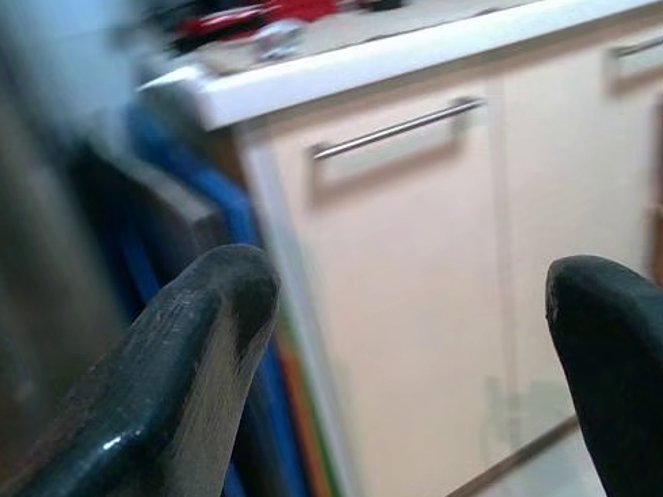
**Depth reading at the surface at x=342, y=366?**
70.1 cm

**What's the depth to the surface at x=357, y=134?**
57.8 cm

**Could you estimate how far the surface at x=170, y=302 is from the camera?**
7.8 cm

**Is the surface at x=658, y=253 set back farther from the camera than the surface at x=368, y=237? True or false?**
true

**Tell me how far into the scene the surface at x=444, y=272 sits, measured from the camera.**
70.6 cm

